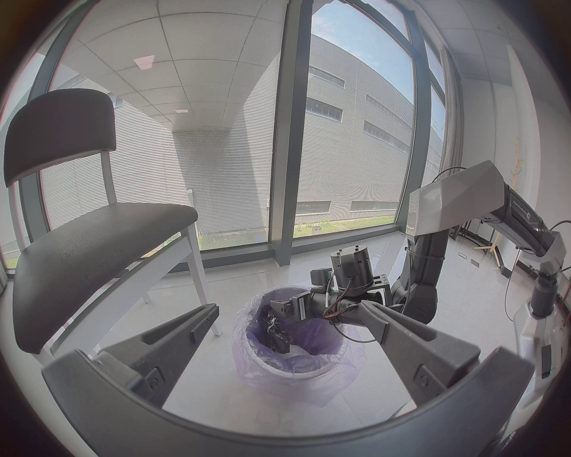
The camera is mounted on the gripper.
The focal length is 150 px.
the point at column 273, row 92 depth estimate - 60 centimetres.
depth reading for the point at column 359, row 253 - 20 centimetres.
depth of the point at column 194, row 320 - 6 centimetres.
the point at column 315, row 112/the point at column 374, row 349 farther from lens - The point at column 315, row 112.
